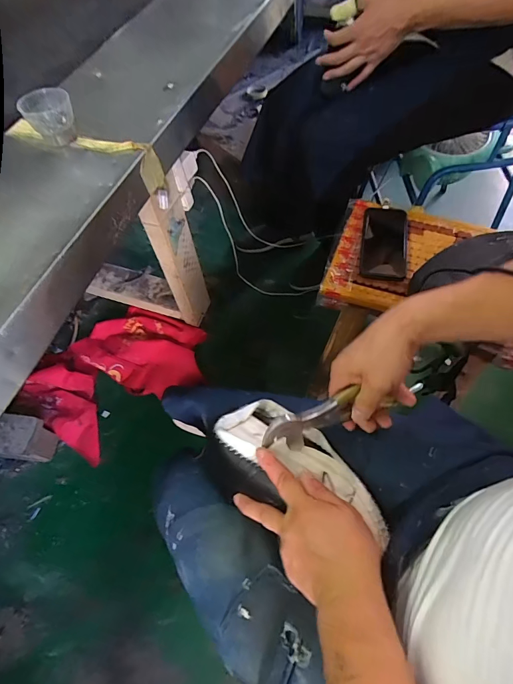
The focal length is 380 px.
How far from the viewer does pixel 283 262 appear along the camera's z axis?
3.911ft

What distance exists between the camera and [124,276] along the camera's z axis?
3.715 feet

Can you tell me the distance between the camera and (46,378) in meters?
1.002

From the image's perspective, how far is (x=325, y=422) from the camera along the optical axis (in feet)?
1.384

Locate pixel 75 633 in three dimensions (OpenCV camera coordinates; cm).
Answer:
(-37.8, 61.0, 78.7)

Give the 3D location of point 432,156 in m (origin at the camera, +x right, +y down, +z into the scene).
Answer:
(0.440, -0.465, 0.943)

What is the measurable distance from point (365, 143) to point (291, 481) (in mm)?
889

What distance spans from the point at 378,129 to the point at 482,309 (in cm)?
71.3

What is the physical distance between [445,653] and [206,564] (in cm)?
24.8

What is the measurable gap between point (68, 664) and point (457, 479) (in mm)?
859

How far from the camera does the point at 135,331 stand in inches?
43.62

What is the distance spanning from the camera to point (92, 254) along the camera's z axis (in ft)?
1.454

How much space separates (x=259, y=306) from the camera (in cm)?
116.9

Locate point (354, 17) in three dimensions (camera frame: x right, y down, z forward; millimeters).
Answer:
(176, -583, 677)

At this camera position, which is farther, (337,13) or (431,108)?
(431,108)

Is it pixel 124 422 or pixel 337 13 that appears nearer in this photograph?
pixel 337 13

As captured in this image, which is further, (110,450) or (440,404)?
(110,450)

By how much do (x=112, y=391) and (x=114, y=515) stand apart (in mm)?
317

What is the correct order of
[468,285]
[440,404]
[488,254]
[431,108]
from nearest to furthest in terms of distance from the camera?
1. [468,285]
2. [440,404]
3. [488,254]
4. [431,108]

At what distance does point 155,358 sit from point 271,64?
1577 mm

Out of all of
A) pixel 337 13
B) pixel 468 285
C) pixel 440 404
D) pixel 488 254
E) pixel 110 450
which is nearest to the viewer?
pixel 468 285

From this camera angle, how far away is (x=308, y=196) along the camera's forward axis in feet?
4.267

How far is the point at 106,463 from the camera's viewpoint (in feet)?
3.186
